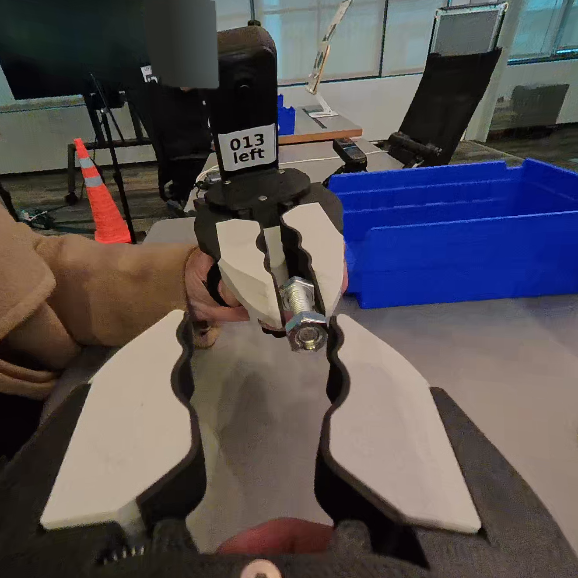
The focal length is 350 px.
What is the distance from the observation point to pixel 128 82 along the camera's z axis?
3.45m

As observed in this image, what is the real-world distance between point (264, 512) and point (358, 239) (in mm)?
439

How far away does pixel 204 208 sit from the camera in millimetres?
248

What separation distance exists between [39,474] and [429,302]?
41.8cm

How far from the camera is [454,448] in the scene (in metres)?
0.07

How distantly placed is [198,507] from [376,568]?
21.2cm

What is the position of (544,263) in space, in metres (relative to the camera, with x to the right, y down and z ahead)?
(0.265, -0.021, 0.402)

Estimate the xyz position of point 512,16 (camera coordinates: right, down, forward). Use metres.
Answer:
(2.390, -2.888, 4.535)

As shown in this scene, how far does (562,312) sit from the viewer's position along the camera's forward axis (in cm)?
40.6

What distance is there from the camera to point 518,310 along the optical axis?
41.0 centimetres

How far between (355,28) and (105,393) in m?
5.54

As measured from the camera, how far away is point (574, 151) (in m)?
4.30

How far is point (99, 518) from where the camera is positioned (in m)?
0.05

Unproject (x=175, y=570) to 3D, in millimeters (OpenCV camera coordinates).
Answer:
(-17, 41, 45)

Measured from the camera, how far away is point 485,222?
363 millimetres

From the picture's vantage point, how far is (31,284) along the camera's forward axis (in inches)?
9.84
